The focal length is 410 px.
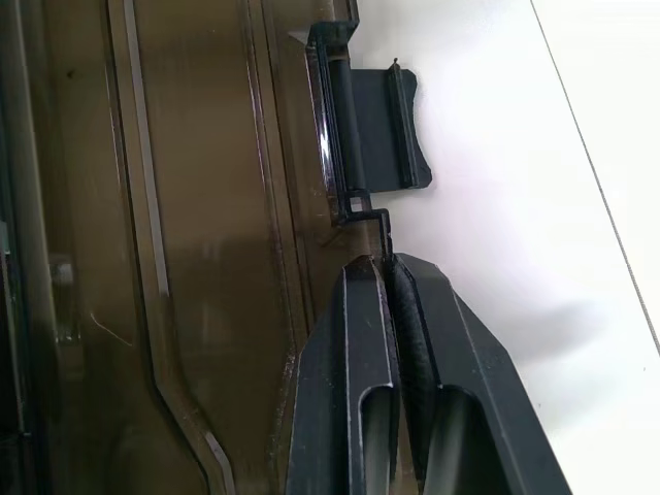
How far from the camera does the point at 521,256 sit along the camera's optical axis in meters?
0.131

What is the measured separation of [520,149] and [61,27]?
0.138 meters

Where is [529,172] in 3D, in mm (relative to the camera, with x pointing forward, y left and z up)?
(135, -69, 25)

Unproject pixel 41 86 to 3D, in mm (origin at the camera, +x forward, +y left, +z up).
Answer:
(97, 69, 39)

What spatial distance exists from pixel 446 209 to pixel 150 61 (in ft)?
0.308

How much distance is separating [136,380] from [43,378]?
0.019 m

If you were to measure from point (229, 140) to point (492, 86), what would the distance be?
90mm

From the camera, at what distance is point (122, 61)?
0.340 feet

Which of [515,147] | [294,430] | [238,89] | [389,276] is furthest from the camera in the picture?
[515,147]

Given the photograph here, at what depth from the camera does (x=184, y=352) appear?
0.098 metres

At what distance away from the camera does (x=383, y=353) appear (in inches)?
2.52

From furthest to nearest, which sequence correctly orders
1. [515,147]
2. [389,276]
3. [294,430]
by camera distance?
[515,147], [389,276], [294,430]

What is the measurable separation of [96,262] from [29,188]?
0.023 metres

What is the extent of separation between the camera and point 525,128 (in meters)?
0.137

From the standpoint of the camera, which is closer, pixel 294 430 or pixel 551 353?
pixel 294 430

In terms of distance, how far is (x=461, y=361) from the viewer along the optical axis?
62mm

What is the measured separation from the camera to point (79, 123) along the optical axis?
0.324ft

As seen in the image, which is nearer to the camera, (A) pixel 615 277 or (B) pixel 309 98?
(B) pixel 309 98

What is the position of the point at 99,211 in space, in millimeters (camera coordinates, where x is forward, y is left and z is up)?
(97, 54, 8)

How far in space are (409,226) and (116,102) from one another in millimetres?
87

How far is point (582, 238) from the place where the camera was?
0.451ft

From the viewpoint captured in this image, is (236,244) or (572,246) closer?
(236,244)

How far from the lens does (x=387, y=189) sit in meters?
0.108
